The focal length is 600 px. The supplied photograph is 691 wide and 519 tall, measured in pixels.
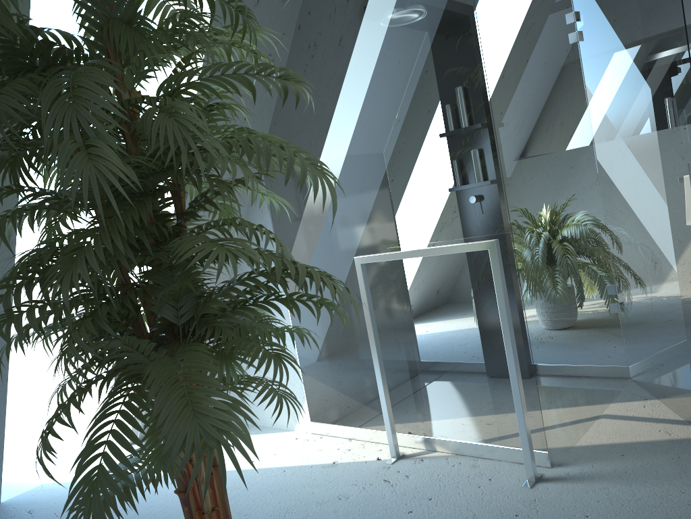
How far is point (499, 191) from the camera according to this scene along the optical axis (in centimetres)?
212

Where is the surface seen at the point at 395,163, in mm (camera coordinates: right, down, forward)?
(197, -383, 2381)

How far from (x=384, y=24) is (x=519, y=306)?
1.18 m

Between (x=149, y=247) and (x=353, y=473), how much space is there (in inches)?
59.8

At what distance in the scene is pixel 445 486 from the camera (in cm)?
218

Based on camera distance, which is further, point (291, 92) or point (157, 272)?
point (291, 92)

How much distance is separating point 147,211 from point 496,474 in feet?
5.17

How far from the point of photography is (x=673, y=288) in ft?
7.35

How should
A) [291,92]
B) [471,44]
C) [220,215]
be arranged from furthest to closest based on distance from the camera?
[291,92]
[471,44]
[220,215]

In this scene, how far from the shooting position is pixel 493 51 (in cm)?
308

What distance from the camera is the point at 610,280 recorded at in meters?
2.91

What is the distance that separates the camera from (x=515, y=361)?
205 centimetres

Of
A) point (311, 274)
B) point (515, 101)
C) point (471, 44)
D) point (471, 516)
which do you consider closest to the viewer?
point (311, 274)

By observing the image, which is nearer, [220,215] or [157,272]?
[157,272]

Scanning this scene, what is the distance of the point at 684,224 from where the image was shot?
2064 millimetres

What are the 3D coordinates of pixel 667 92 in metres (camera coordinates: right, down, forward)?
(1.09, -0.56, 2.02)

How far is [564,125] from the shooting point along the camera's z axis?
2919mm

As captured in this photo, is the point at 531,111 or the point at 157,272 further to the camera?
the point at 531,111

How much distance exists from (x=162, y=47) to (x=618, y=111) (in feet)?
6.28

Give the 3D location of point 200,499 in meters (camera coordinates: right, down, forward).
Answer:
(-0.35, 0.58, 1.46)

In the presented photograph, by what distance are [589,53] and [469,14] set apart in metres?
0.91

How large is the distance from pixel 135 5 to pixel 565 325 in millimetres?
2496

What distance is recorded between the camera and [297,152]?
4.19ft
